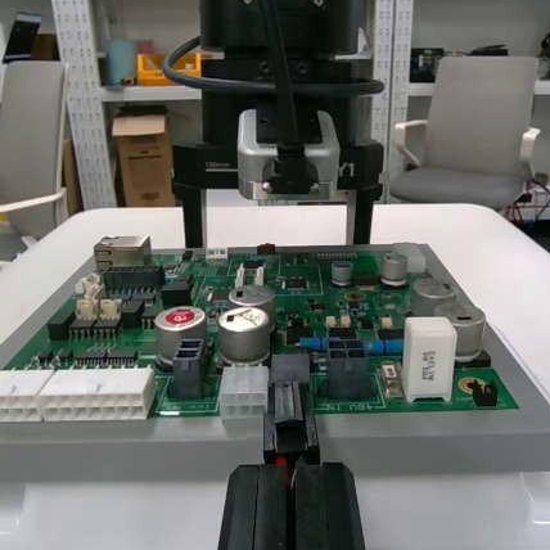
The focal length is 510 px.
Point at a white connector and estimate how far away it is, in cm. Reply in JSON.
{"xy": [112, 395], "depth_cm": 15.2}
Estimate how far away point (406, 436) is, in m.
0.143
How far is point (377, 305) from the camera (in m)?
0.219
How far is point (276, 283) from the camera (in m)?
0.242
